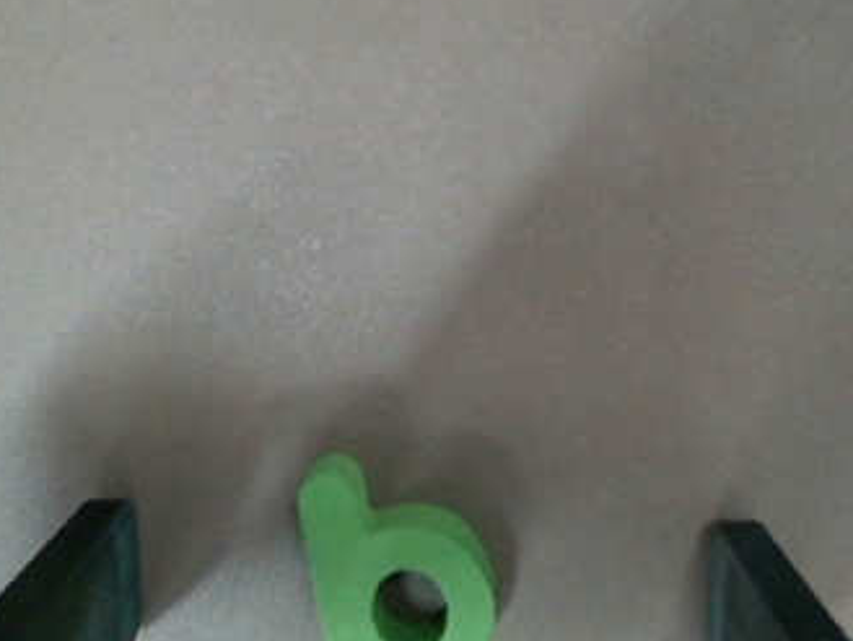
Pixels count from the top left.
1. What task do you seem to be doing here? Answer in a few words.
Reaching for a green object.
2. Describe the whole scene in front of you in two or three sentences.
A green, letter-like piece with a round hole lies on a plain greyish-beige surface, partly cut off by the bottom edge of the view. Dark gripper fingertips show at the lower left and lower right, on either side of it. Soft shadows stretch across the otherwise empty surface.
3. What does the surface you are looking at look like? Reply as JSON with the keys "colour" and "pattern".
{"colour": "greyish beige", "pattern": "plain"}
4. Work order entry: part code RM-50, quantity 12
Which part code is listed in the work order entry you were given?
The part code listed is RM-50.
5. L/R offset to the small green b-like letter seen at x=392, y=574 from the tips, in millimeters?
left: 4
